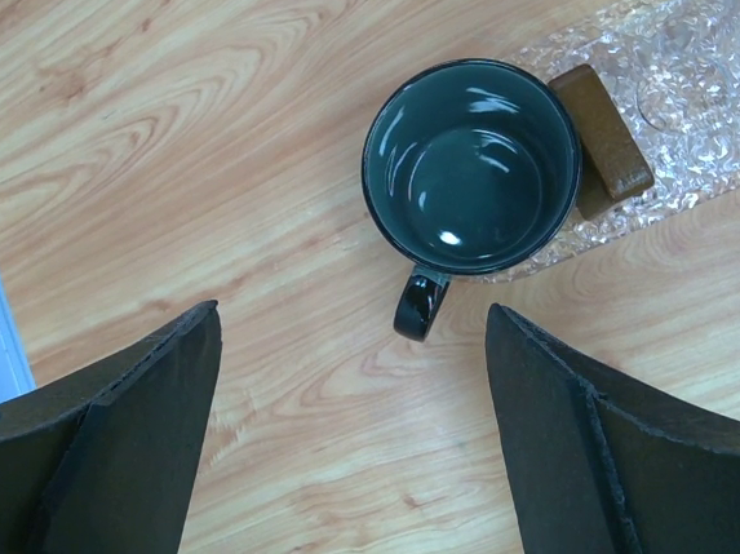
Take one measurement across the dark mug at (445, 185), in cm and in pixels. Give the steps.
Physical size ≈ 9.0 cm
Endpoints: (383, 234), (559, 99)
Apparent size = √((559 − 383)² + (234 − 99)²) = 222 px
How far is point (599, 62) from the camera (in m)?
0.305
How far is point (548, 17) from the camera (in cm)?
31.5
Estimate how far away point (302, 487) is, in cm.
33.6
